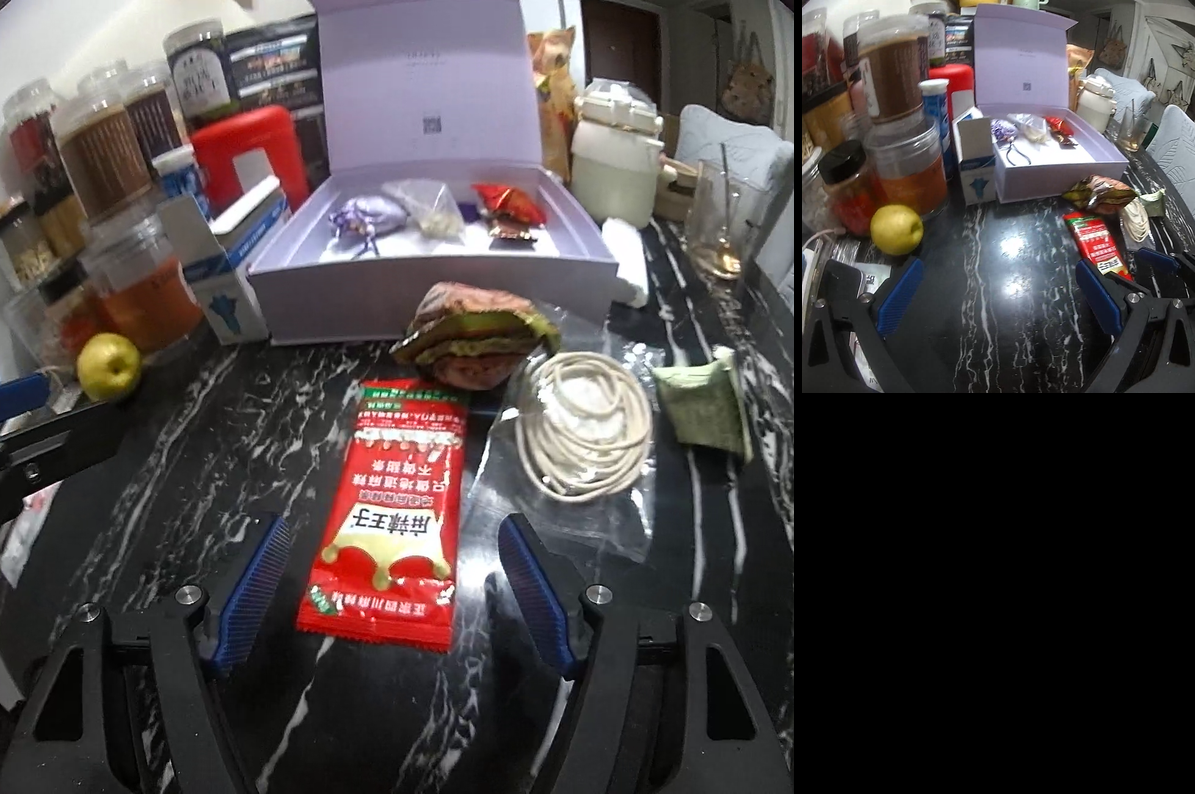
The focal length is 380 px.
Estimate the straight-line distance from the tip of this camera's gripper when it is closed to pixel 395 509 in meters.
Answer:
0.022

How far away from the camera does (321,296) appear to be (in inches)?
8.53

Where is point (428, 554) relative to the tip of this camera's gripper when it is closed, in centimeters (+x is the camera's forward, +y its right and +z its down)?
(0.9, 1.2, 1.7)

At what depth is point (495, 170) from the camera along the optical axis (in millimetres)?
327

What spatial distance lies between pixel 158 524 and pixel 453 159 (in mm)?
398

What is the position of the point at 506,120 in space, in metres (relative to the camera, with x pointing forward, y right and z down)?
(0.297, 0.111, -0.284)

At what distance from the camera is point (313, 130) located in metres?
0.336

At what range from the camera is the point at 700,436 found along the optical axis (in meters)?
0.149

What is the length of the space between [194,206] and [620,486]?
0.863 feet

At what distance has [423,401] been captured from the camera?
186 millimetres

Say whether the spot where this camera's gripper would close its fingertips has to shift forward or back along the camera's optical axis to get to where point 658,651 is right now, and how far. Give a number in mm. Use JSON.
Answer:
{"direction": "back", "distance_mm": 73}

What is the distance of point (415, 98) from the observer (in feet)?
0.978

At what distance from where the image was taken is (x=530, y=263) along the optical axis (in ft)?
0.608

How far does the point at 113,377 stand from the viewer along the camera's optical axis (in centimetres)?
21.2

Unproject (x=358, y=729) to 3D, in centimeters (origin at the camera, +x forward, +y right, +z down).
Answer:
(9.8, -1.4, 12.2)

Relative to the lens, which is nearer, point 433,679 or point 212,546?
point 433,679

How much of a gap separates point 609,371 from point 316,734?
20.6 centimetres

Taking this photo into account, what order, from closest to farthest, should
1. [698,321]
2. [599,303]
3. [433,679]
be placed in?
[433,679]
[599,303]
[698,321]

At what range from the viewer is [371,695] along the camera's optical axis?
10.7 cm

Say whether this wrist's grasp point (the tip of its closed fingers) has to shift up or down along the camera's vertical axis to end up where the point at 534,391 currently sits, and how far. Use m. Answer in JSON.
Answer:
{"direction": "up", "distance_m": 0.046}

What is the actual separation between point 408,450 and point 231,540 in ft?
0.314

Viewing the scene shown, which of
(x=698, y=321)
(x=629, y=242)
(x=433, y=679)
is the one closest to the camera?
(x=433, y=679)

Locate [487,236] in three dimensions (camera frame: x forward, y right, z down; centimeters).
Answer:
(31.9, 8.3, -15.0)

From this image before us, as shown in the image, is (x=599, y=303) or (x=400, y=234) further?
(x=400, y=234)

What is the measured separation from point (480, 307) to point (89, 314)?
295 millimetres

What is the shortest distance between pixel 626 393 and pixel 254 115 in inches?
13.63

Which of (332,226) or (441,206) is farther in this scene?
(332,226)
